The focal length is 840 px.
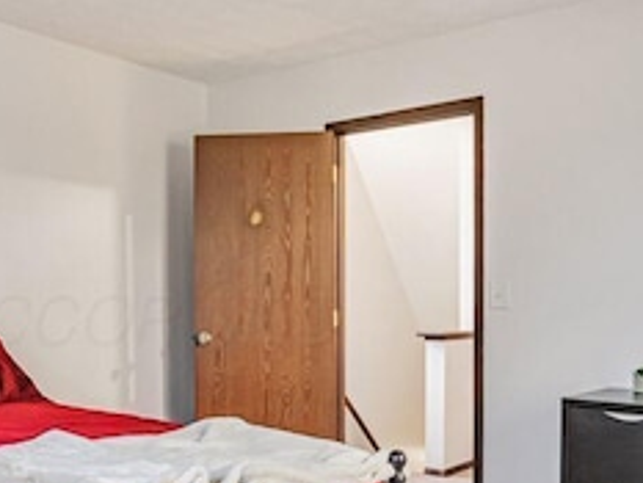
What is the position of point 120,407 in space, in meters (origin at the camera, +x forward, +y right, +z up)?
(4.21, -1.06, -0.87)

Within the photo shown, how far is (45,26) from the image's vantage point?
3.81 meters

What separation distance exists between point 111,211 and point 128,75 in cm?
75

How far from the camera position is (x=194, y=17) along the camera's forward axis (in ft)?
12.5

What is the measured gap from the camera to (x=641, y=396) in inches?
136

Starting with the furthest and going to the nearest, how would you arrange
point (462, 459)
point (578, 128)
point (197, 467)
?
1. point (462, 459)
2. point (578, 128)
3. point (197, 467)

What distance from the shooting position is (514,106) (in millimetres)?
4027

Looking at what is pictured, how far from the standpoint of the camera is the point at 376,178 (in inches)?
232

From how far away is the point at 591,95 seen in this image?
3857mm

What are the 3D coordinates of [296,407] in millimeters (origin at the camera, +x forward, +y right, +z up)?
(4369, -149, -872)

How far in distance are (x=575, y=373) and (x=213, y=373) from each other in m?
1.74

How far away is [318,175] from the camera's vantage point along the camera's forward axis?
14.5 ft

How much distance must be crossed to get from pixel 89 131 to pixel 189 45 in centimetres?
65

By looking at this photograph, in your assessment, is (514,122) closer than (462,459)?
Yes

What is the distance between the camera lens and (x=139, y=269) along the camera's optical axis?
4416 mm

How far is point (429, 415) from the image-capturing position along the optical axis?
540cm

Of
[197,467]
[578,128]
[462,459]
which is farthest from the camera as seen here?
[462,459]

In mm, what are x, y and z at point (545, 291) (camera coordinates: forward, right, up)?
(3898, 934, -233)

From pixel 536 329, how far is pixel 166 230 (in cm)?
198

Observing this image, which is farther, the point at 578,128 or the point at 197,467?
the point at 578,128

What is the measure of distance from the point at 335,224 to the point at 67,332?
1473 millimetres

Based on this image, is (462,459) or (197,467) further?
(462,459)

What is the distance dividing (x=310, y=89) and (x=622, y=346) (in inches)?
79.2
